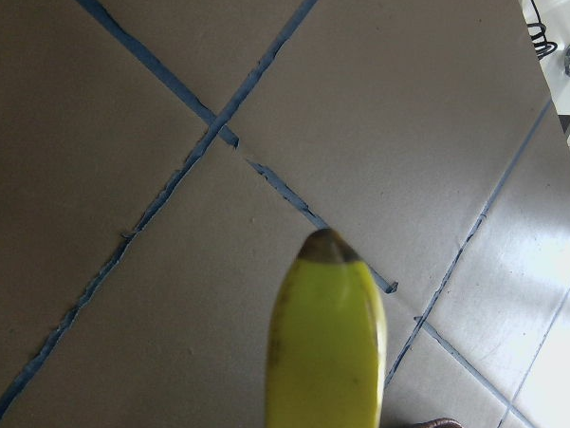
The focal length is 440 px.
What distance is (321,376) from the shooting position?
17.7 cm

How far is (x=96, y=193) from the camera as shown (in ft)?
1.027

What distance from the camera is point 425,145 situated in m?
0.513

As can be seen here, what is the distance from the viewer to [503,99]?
587mm

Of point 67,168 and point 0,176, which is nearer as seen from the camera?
point 0,176

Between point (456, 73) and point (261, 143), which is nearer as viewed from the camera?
point (261, 143)

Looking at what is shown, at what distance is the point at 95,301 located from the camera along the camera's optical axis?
0.329 m

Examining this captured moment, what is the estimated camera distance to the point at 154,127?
32.7 cm

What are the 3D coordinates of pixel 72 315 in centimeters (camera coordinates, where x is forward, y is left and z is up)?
(32.2, 15.3, -7.3)

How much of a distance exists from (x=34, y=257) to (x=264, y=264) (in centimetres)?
18.8

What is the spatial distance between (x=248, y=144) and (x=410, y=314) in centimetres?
33.1

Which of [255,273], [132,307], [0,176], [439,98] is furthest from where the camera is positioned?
[439,98]

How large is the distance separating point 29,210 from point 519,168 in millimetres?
634

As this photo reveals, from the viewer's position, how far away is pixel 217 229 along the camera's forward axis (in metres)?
0.376

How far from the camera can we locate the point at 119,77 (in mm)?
306

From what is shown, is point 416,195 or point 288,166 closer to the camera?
point 288,166

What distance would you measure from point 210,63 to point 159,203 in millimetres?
115

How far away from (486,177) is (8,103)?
55.7 cm

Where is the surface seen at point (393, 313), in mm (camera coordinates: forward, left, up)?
(546, -134, -124)

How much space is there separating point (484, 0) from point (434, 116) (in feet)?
0.505

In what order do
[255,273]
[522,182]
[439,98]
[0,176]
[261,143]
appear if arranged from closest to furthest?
[0,176]
[261,143]
[255,273]
[439,98]
[522,182]

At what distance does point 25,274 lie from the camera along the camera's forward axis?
29.8cm

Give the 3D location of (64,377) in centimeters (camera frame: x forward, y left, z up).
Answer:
(32.8, 16.2, -12.0)
